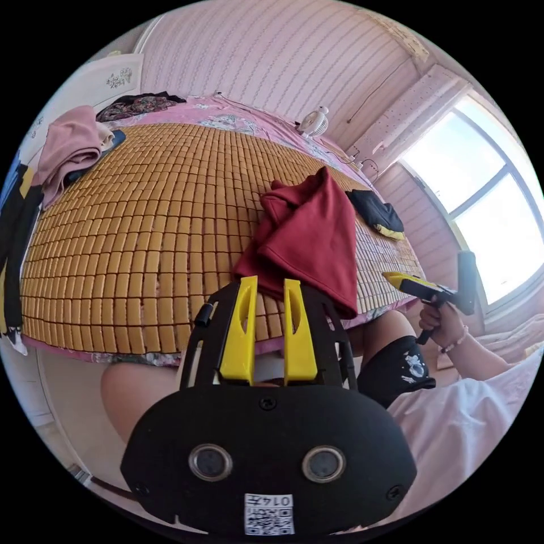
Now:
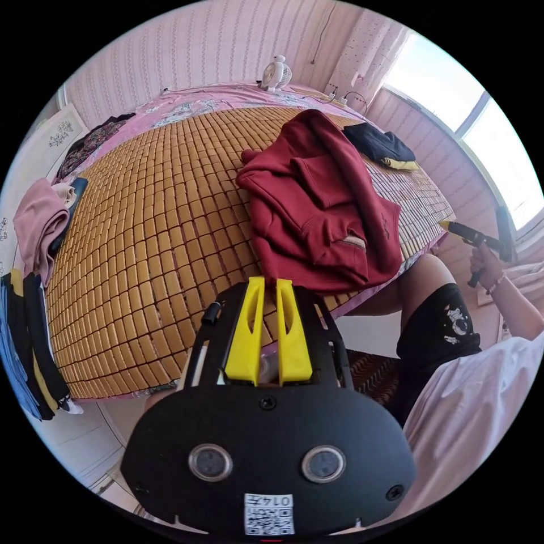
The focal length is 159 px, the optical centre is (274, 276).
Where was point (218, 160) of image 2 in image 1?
[247, 180]
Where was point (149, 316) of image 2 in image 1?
[147, 282]
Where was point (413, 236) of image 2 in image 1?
[385, 291]
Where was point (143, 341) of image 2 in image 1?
[131, 304]
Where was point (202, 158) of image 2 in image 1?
[234, 173]
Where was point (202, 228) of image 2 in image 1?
[220, 228]
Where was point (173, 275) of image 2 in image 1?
[184, 255]
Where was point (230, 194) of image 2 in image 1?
[251, 211]
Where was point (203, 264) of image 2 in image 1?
[214, 257]
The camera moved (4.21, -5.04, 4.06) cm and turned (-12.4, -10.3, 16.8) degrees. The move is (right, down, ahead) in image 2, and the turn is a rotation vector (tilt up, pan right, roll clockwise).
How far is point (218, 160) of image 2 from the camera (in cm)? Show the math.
Match in image 1: (247, 180)
Lens distortion: too large to triangulate
Depth by eye ≈ 33.7 cm
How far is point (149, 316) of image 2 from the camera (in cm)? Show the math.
Match in image 1: (147, 282)
Lens distortion: too large to triangulate
Depth by eye ≈ 20.8 cm
